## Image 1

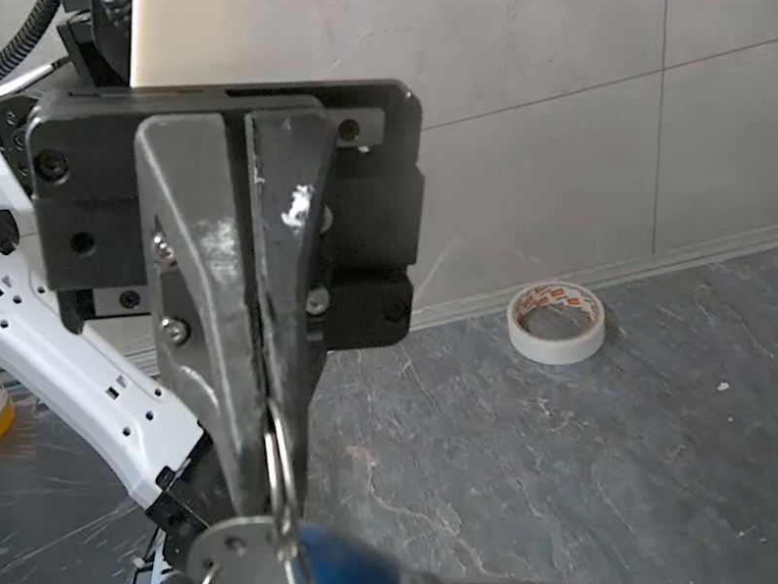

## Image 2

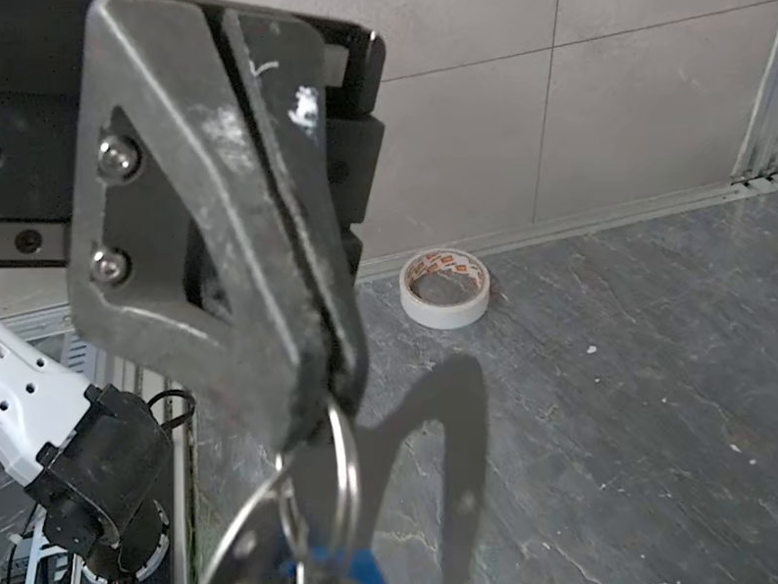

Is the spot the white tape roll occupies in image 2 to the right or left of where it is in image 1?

left

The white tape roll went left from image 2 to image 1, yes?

no

